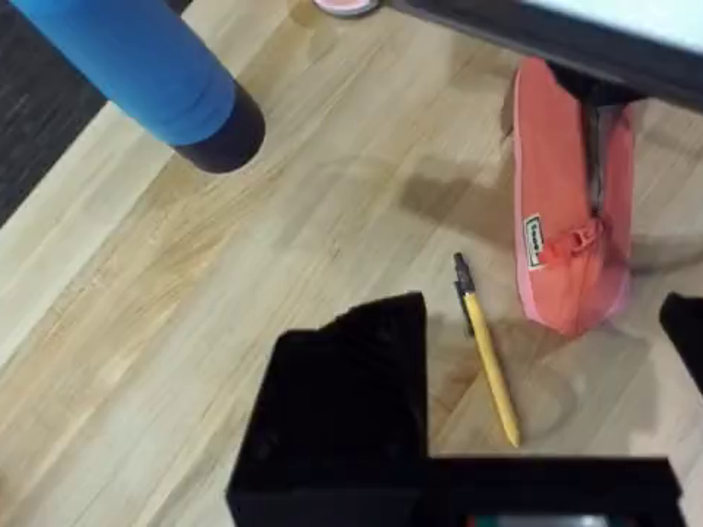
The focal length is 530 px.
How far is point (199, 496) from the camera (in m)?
0.40
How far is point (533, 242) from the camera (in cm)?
36.1
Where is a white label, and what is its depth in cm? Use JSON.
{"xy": [533, 221], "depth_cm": 36.1}
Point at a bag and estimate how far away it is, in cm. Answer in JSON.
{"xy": [571, 204], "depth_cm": 32.7}
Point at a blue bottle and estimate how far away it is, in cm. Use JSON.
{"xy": [123, 38], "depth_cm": 30.3}
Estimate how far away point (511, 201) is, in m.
0.42
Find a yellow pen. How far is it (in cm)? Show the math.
Position in the image: (465, 286)
Endpoints: (454, 255), (518, 446)
Apparent size = sqrt((518 - 454)^2 + (446 - 255)^2) = 201 px
Actual size: about 14.6 cm
Depth = focal length * actual size / apparent size = 530 * 14.6 / 201 = 38.5 cm
